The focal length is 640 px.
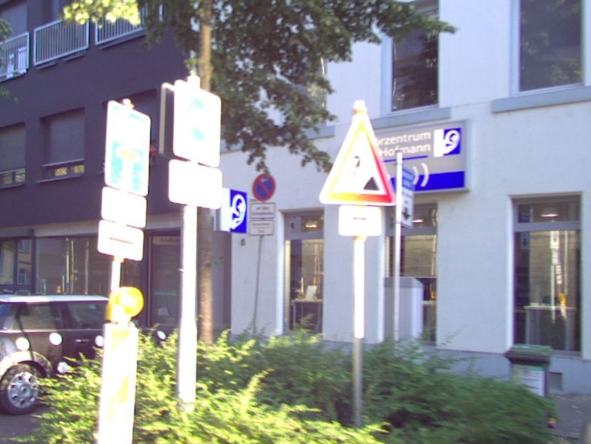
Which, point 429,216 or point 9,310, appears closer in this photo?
point 9,310

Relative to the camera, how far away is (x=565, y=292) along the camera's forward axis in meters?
10.5

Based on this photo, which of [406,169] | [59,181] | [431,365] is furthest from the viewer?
[59,181]

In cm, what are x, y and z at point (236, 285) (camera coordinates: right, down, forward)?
(-142, 147, 1500)

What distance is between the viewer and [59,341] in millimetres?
7657

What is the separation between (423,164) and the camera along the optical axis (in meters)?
11.0

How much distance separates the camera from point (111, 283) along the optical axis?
16312 mm

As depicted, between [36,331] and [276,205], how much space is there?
12.2 ft

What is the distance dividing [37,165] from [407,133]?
10.3 metres

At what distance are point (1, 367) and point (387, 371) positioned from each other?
4.34 m

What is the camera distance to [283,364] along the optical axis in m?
6.11

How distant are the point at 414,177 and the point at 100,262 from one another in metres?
9.10

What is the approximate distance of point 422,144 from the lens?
11.0 m

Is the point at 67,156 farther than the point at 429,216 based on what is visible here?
Yes

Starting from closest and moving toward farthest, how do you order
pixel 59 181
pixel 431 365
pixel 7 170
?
1. pixel 431 365
2. pixel 59 181
3. pixel 7 170

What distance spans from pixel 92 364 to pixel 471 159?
22.9 feet

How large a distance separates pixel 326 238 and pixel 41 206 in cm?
849

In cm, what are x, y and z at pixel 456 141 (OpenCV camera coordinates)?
(253, -123, 1074)

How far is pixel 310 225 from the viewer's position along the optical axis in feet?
41.8

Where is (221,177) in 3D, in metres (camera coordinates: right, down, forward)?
(-0.68, -0.40, 5.81)

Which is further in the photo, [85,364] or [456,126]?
[456,126]

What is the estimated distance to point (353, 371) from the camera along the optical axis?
651 cm

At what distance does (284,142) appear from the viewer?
7607 mm
